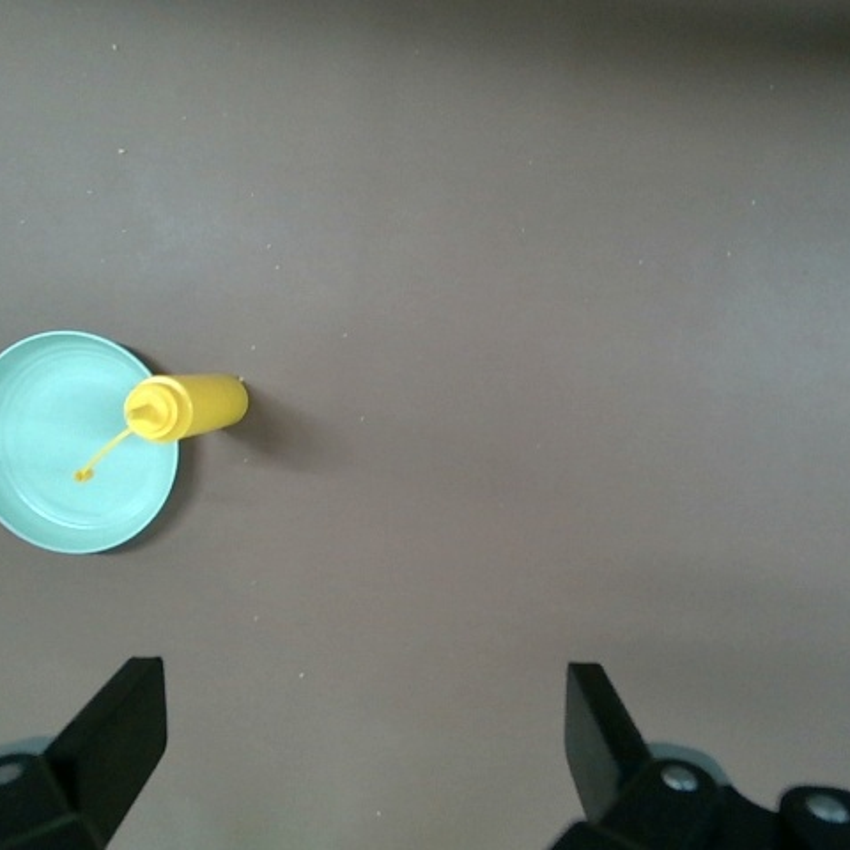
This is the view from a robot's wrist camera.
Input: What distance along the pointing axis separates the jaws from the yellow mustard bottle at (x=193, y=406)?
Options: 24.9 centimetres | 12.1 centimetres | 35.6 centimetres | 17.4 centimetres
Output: 35.6 centimetres
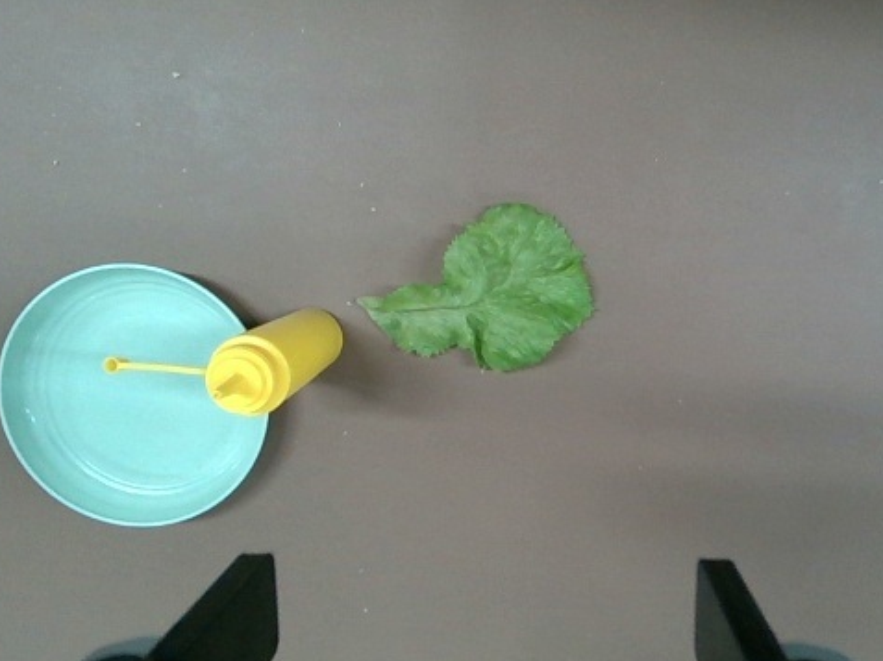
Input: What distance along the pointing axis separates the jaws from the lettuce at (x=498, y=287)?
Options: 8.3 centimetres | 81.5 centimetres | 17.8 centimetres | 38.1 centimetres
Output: 38.1 centimetres
